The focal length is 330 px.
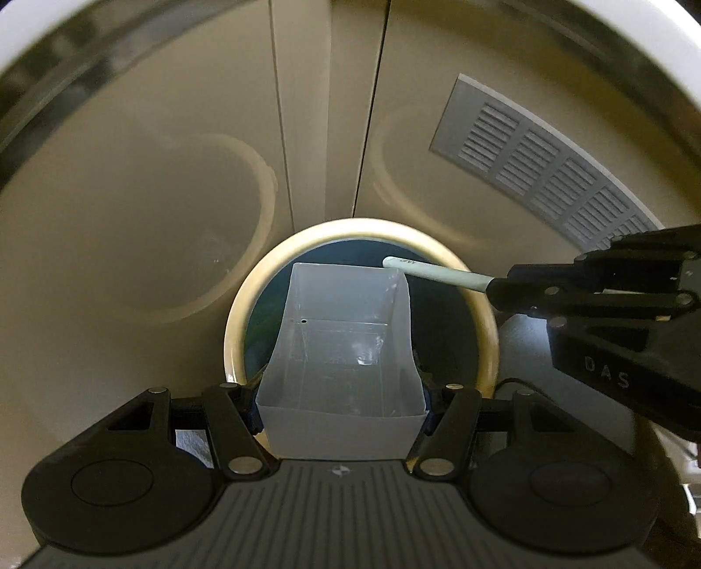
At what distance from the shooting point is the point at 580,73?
13.1 cm

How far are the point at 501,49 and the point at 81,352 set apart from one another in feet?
1.115

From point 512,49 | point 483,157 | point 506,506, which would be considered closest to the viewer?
point 506,506

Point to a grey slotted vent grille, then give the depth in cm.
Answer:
[547,171], 21.5 cm

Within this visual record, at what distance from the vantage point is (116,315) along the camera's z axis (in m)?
0.178

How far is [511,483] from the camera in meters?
0.050

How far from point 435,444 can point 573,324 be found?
80 millimetres

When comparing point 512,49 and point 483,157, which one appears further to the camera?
point 483,157

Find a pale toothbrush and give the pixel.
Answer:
[438, 273]

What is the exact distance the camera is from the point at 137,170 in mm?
140

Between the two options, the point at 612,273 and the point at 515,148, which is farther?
the point at 515,148

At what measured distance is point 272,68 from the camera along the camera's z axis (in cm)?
18.5

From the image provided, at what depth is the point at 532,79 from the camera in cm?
16.0

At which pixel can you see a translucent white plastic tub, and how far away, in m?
(345, 350), 0.174 m

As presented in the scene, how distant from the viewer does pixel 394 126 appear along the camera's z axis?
0.272 meters

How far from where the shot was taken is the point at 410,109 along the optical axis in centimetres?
24.5

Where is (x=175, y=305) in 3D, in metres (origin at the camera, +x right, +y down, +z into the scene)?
(-0.141, 0.011, 0.244)

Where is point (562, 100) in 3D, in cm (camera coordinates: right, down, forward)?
(15.0, -13.2, 15.8)

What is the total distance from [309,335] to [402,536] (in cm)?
14.3

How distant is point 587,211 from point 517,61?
0.455 feet
